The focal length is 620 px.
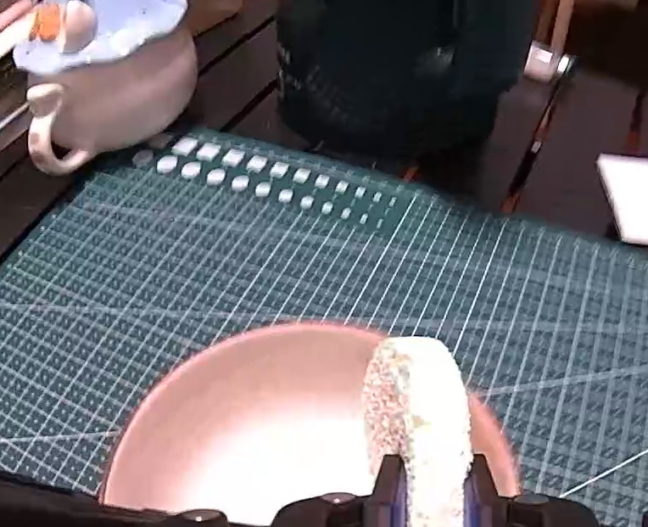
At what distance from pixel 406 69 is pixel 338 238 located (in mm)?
96

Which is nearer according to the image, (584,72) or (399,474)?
(399,474)

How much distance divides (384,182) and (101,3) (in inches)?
7.48

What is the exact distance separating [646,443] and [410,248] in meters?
0.144

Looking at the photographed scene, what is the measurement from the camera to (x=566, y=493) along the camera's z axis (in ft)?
0.699

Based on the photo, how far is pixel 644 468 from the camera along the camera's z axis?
8.54 inches

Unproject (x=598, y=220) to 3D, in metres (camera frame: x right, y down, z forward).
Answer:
(0.149, -0.026, 0.322)

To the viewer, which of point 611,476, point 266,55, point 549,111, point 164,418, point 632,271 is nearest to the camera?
point 164,418

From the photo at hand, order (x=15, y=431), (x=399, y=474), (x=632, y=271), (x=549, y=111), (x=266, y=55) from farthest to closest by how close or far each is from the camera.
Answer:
(x=266, y=55)
(x=549, y=111)
(x=632, y=271)
(x=15, y=431)
(x=399, y=474)

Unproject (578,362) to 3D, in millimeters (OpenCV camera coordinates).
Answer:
(110, 42, 255)

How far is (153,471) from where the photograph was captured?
17.8 cm

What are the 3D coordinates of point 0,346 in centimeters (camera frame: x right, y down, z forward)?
(-15.9, 3.6, 27.6)

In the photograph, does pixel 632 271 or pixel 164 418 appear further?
pixel 632 271

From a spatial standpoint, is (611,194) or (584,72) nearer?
(611,194)

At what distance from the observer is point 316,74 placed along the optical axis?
1.139 feet

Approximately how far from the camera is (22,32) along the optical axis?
38.0cm

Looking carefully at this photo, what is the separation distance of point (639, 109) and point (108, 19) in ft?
1.162

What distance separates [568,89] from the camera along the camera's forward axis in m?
0.419

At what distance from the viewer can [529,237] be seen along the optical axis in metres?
0.310

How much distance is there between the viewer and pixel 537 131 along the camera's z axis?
383 millimetres

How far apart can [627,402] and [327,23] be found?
0.242 meters

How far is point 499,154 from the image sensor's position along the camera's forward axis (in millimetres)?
364

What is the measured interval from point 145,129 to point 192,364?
0.212 meters
